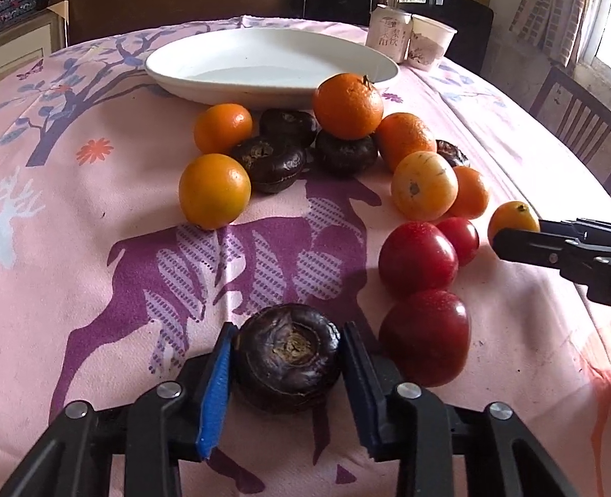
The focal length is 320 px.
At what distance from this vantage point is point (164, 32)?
15.57 inches

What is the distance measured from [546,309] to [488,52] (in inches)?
65.41

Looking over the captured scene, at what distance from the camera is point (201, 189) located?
0.141 meters

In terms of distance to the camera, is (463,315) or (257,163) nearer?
(463,315)

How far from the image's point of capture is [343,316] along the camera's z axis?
143 millimetres

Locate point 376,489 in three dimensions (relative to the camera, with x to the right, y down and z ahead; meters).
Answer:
(0.029, 0.092, 0.093)

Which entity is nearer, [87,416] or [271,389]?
[87,416]

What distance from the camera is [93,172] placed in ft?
0.584

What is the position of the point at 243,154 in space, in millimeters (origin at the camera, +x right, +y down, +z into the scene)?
(-36, -56, 178)

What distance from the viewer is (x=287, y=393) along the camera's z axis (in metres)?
0.097

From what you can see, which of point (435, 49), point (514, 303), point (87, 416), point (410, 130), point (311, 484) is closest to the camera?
point (87, 416)

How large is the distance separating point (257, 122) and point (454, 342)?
7.96 inches

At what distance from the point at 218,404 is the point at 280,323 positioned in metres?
0.039

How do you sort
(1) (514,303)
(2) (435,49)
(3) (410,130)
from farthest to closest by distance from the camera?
(2) (435,49) → (3) (410,130) → (1) (514,303)

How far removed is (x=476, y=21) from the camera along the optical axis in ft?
3.341

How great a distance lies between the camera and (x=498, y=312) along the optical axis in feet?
0.507

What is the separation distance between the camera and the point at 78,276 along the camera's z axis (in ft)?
0.428

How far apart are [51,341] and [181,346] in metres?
0.067

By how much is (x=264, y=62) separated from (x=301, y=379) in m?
0.342

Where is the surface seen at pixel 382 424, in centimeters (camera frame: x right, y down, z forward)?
(2.0, 4.3, 6.8)

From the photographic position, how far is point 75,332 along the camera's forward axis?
0.113m

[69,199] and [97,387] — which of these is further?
[69,199]

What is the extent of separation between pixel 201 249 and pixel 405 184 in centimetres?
12.1
